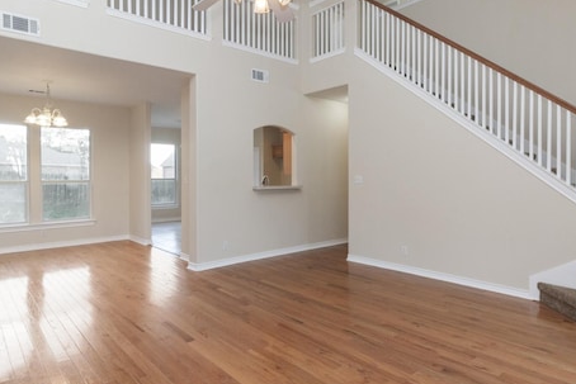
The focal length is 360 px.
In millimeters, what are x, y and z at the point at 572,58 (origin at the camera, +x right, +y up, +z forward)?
(3530, 1656, 4435)

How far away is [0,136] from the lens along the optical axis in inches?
231

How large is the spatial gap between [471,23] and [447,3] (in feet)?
1.95

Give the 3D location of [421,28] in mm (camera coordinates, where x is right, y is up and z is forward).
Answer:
(1694, 2078, 4499)

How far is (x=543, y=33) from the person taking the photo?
15.3ft

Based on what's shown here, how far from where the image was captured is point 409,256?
4.66 metres

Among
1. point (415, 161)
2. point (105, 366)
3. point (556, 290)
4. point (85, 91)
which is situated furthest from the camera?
point (85, 91)

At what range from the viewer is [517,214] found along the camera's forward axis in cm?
376

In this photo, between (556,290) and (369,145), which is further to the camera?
(369,145)

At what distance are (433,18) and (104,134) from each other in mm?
6324

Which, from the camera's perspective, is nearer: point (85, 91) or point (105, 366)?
point (105, 366)

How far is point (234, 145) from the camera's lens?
5139mm

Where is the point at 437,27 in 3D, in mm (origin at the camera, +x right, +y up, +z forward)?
(2431, 2697, 5798)

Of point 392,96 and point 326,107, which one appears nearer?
point 392,96

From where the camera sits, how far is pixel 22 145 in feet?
19.9

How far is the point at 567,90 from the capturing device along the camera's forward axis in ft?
14.7

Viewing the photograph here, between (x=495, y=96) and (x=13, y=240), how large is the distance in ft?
25.5

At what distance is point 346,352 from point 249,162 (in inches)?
130

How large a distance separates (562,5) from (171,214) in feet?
31.6

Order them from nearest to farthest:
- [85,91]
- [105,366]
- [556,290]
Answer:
[105,366] < [556,290] < [85,91]

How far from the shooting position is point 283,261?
529 centimetres

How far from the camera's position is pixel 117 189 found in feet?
23.2

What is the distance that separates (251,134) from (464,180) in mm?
2952
